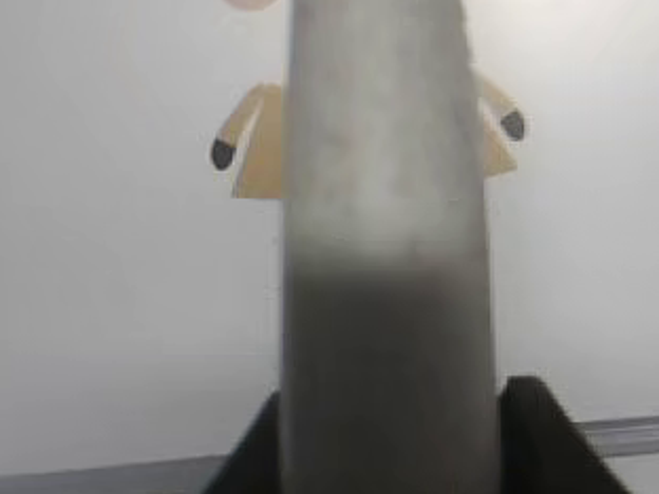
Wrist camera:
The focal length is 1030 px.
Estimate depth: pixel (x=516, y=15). ~0.198 m
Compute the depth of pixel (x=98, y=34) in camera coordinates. ~0.214 m
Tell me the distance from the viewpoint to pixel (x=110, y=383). ~0.218 m
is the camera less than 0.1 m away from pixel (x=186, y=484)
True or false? false
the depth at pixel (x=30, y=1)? ~0.216 m
